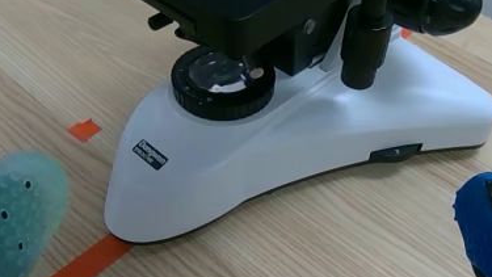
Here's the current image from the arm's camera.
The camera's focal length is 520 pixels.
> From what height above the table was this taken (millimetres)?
298 mm.
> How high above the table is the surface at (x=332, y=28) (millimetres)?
98 mm.
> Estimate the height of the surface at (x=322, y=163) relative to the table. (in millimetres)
25 mm.
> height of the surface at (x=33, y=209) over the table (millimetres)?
210 mm.
